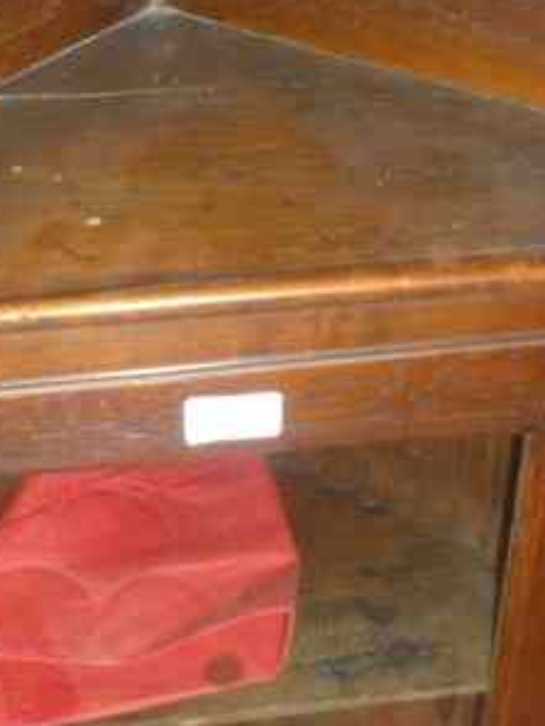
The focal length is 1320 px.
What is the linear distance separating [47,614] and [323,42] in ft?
1.46

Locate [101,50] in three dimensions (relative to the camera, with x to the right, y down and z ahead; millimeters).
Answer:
(-120, -218, 925)

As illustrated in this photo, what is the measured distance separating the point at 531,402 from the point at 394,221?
13 cm

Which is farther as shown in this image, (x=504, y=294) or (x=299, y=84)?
(x=299, y=84)

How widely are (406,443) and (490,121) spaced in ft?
0.67

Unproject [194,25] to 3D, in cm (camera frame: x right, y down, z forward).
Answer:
(-6, -24, 95)

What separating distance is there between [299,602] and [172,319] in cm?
36

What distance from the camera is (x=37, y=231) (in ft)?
2.37

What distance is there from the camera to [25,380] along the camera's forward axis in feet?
2.27

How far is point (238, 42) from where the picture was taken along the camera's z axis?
3.05 ft

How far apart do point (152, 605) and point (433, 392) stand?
32 cm

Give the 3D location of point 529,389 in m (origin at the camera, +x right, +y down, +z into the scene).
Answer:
(0.14, 0.02, 0.75)

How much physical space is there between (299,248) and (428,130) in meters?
0.17

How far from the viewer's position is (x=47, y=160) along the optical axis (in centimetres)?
79

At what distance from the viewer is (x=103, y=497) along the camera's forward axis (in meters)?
0.98

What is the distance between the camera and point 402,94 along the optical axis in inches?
34.1

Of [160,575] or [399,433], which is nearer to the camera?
[399,433]

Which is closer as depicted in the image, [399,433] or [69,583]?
[399,433]

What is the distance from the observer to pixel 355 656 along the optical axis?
958mm

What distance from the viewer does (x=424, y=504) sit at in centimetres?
91

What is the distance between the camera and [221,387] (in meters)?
0.71
